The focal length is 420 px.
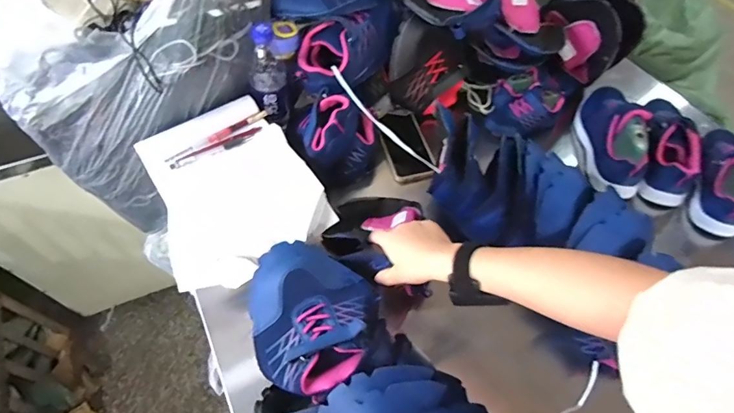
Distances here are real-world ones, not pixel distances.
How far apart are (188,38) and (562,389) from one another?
728 millimetres

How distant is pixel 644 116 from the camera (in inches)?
27.20

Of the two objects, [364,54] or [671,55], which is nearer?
[364,54]

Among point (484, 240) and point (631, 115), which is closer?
point (484, 240)

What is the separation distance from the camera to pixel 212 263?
0.56 m

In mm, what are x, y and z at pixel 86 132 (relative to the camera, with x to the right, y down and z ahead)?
(-425, -113, 628)

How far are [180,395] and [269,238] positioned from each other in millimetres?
967

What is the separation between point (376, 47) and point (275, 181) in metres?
0.30

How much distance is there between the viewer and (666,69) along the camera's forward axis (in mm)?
1402

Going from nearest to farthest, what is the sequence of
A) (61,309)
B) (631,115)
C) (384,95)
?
(631,115)
(384,95)
(61,309)

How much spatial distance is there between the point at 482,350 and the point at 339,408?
0.32 metres

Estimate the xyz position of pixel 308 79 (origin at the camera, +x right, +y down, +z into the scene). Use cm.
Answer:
(-9.6, -20.9, 68.6)

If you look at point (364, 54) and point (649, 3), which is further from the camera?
point (649, 3)

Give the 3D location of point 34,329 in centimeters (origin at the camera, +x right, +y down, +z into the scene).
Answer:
(-82.5, 30.3, 103.2)

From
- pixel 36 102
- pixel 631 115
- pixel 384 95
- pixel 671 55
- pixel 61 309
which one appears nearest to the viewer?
pixel 36 102

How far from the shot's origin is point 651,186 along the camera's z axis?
2.336 feet

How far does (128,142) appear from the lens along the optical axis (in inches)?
25.59

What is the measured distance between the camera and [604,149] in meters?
0.71

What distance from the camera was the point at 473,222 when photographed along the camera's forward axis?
23.82 inches

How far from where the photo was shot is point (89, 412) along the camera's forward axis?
99.9 cm

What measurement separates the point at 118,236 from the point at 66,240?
0.11 metres

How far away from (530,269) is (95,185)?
685mm

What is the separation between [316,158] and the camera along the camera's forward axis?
26.86 inches
